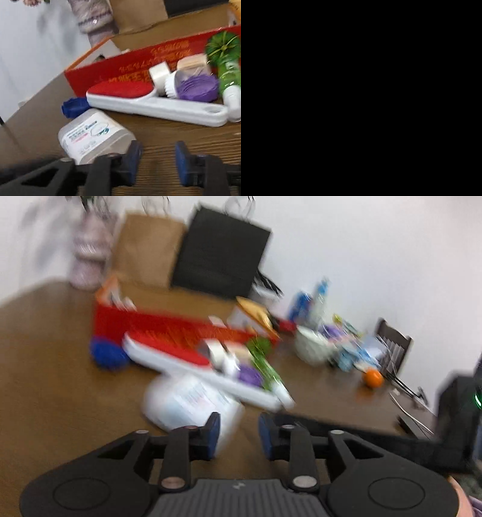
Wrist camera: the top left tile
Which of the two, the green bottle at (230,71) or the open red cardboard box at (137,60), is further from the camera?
The open red cardboard box is more distant.
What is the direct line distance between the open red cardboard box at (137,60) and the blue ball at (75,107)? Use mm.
The distance is about 129 mm.
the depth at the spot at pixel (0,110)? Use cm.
Somewhere near 160.9 cm.
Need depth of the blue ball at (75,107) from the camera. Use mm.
Looks like 361 mm.
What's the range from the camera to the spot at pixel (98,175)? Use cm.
I'd say 8.0 cm.
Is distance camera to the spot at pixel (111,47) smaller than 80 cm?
Yep.
